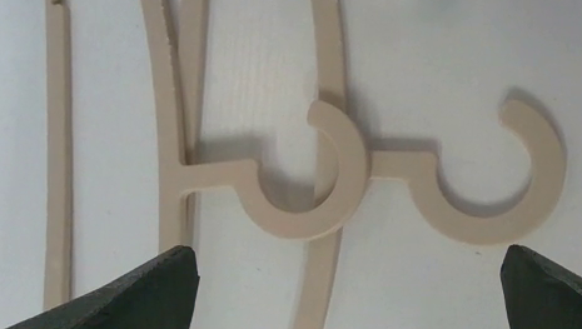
Compute the depth of the point at (458, 298) in camera coordinates. Answer in millimetres. Leave out the unit.
264
need distance the point at (213, 299) to the point at (458, 298)
Answer in millimetres. Leave out the unit.
143
Give the depth of the point at (289, 305) relative to the camera. Answer in millimetres. Leave out the unit.
301
need distance the point at (11, 161) to the point at (222, 156)
Answer in millimetres. Leave out the unit.
165
i need the depth for the point at (11, 161)
Answer in millimetres. Leave out the unit.
397
camera-to-point at (222, 156) minus camera-to-point at (442, 227), in millimetres? Leave out the unit.
59
